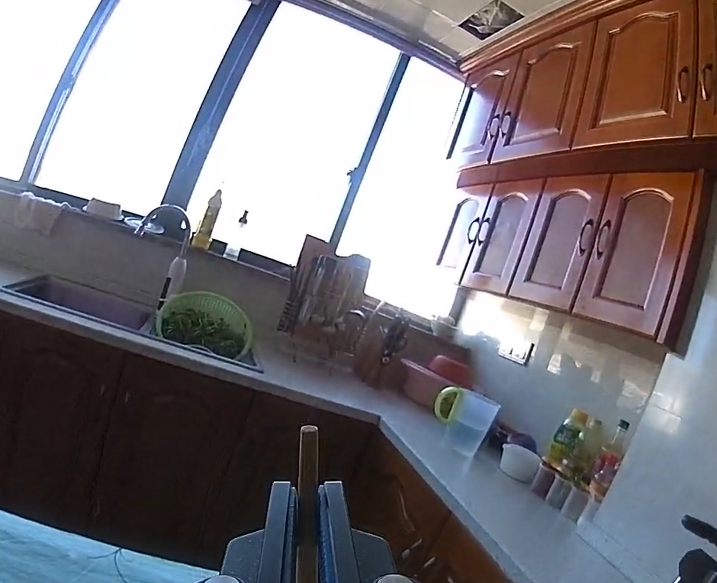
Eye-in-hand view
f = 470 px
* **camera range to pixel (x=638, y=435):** 86.9 cm.
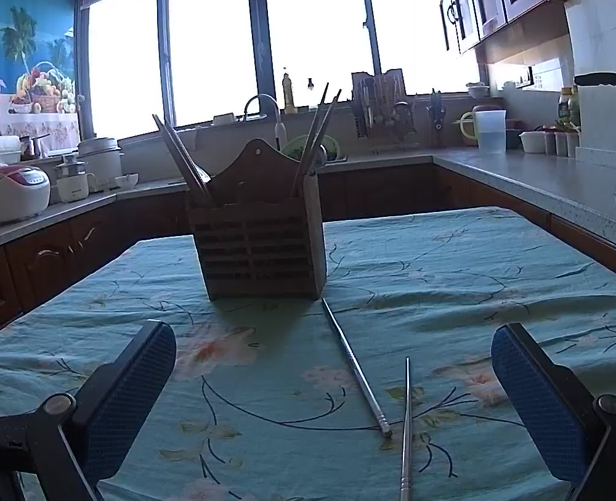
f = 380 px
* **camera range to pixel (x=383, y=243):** 58.8 cm.
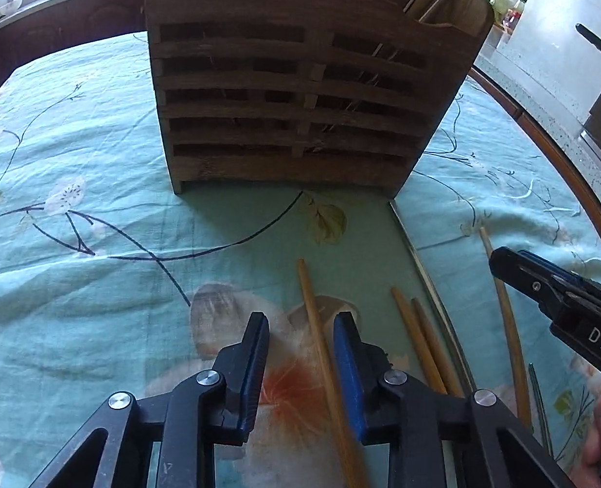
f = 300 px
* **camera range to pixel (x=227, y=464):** 9.0 cm.
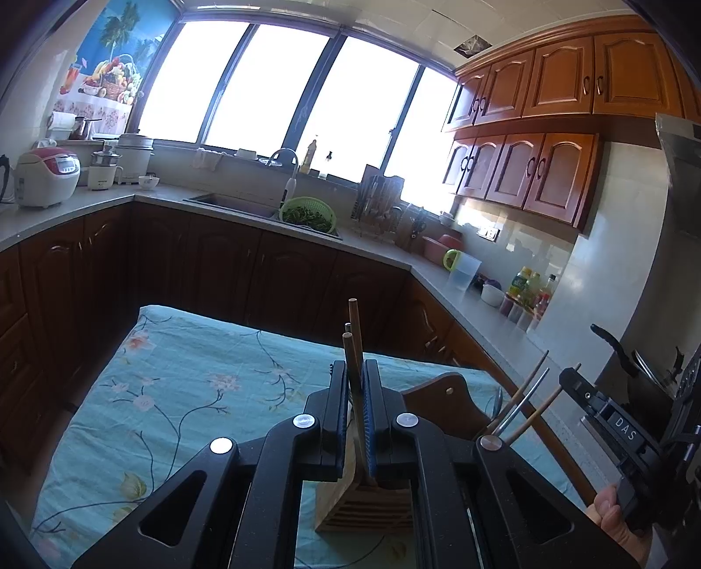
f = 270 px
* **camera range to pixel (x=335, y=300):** 130.1 cm.
